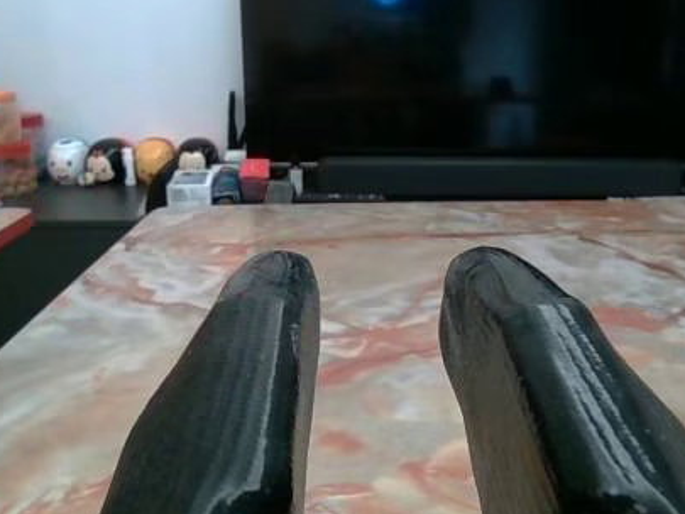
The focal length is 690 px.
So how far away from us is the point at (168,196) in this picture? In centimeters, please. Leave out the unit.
136.4
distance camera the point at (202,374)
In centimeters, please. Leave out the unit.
6.9
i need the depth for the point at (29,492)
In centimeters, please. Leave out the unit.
34.1
